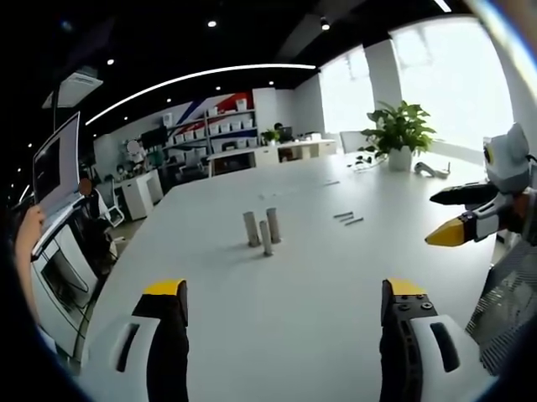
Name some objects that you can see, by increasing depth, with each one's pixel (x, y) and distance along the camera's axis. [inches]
- beige cylinder: [264, 231]; 11.2 in
- beige cylinder: [273, 229]; 12.9 in
- beige cylinder: [253, 239]; 12.9 in
- green potted plant: [401, 132]; 25.4 in
- green potted plant: [270, 136]; 129.4 in
- white storage bin: [242, 104]; 184.7 in
- white storage bin: [226, 127]; 185.6 in
- white storage bin: [236, 126]; 189.3 in
- white storage bin: [242, 143]; 196.6 in
- white storage bin: [252, 142]; 199.6 in

